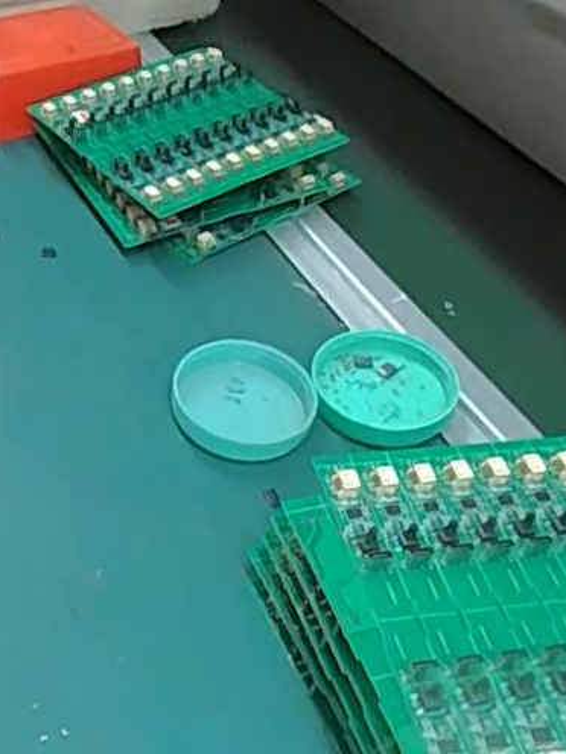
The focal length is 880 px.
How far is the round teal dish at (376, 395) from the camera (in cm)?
41.4
